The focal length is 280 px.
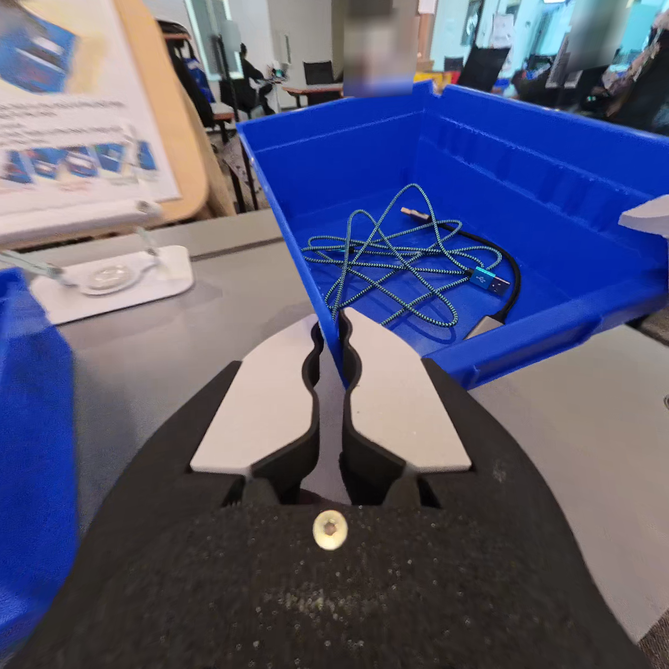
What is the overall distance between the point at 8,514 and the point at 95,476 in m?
0.092

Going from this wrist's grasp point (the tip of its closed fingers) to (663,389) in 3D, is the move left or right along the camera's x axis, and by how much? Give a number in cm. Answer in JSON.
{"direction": "right", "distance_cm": 32.7}

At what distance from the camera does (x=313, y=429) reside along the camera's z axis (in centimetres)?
7.1

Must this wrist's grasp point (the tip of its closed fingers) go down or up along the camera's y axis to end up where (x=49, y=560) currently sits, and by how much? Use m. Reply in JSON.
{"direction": "down", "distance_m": 0.141}

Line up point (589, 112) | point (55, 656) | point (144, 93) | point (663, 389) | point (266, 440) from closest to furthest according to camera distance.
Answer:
point (55, 656), point (266, 440), point (663, 389), point (144, 93), point (589, 112)

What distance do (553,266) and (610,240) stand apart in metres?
0.039

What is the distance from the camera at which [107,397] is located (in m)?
0.287

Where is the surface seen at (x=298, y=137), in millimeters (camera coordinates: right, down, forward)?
(-37, -199, 283)

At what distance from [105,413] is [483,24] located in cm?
743.6

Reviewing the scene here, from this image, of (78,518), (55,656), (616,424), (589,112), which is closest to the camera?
(55,656)

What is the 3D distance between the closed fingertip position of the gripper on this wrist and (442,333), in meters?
0.108

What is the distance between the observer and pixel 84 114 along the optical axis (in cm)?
29.4

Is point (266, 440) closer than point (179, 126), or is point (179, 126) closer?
point (266, 440)

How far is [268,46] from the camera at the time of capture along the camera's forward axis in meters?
4.955

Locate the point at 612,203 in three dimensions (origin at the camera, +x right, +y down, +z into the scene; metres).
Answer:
(0.176, -0.083, 0.178)

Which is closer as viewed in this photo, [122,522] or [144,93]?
[122,522]

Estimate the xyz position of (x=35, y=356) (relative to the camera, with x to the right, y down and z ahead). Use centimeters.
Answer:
(-25.7, 1.9, 24.1)

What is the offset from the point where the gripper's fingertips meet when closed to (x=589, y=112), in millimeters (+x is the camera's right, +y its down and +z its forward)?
(2448, -2126, 2555)

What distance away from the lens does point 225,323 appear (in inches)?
14.37

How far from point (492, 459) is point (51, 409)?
31.8 cm

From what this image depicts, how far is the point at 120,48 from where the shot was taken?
297 millimetres

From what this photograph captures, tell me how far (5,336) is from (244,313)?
0.700ft

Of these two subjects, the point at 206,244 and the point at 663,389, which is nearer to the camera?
the point at 663,389

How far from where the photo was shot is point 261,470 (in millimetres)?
63

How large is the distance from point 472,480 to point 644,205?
7.86 inches

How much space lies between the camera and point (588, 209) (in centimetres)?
19.1

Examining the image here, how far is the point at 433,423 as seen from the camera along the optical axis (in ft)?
0.239
